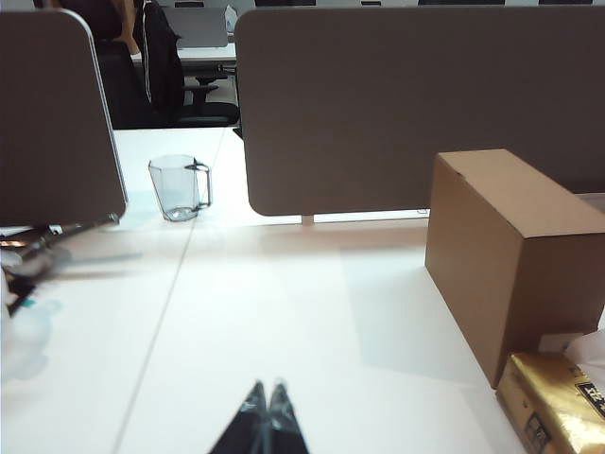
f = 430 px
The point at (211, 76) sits 332.6 centimeters from the camera.
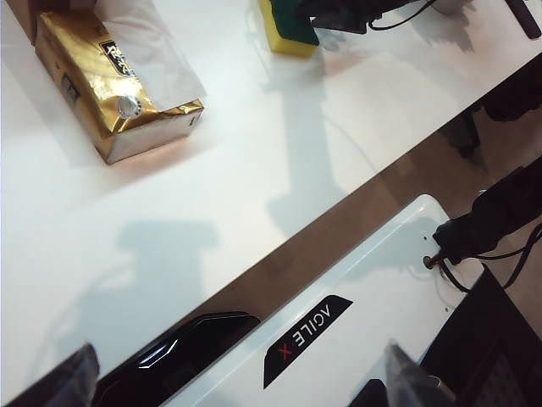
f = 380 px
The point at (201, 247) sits 40.1 centimeters from the camera.
